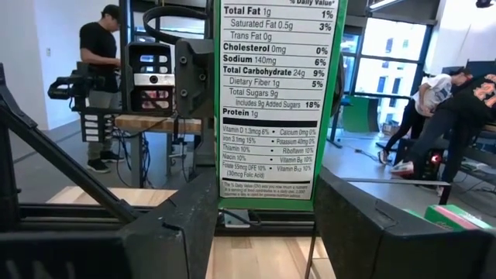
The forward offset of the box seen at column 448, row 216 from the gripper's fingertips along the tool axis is 158 millimeters.
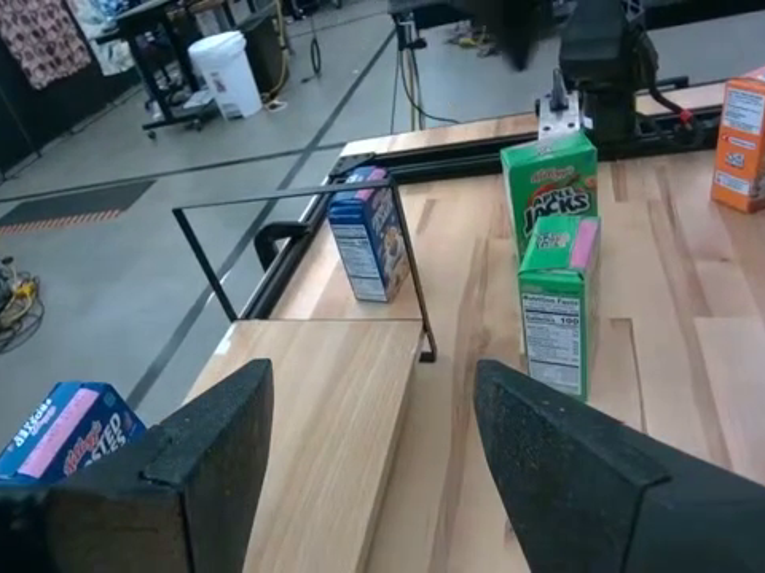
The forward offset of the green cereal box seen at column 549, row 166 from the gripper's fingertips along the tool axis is 356 millimeters.
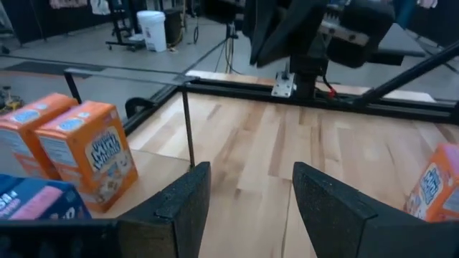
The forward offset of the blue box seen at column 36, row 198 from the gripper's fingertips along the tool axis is 36 millimeters.
